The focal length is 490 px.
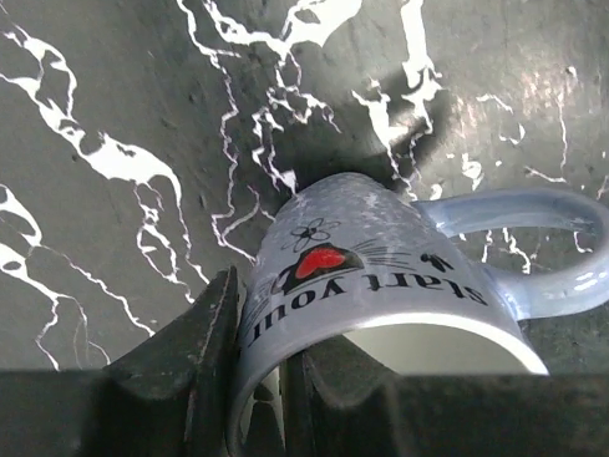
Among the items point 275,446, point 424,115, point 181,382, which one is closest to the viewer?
point 181,382

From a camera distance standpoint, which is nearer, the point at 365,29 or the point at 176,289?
the point at 365,29

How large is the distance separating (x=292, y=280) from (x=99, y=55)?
3.75 inches

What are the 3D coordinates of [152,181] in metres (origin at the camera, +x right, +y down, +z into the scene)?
(-0.052, -0.016, 0.165)

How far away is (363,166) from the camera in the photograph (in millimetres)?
170

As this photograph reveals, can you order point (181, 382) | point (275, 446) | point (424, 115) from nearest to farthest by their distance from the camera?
point (181, 382), point (275, 446), point (424, 115)

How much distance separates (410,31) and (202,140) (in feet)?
0.239

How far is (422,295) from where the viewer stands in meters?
0.093

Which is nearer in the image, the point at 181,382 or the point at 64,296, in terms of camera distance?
the point at 181,382

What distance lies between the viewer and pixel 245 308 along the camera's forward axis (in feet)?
0.379

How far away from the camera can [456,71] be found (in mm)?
157

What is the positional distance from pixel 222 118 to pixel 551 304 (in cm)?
10.6

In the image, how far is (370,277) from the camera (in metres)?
0.097

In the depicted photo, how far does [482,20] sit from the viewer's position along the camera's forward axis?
15.0 cm

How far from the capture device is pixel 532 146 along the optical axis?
17.2 centimetres

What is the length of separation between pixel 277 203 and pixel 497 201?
0.242 ft

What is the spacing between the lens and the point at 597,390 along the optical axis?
0.112 ft

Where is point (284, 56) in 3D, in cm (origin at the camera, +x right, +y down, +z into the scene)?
(-0.6, -5.3, 14.9)

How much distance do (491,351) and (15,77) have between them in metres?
0.153

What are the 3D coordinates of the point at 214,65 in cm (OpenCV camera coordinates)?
(-2.8, -5.0, 14.8)

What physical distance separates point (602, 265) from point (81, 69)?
14.8 centimetres

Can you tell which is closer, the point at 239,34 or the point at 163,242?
the point at 239,34

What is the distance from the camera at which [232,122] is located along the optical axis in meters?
0.157
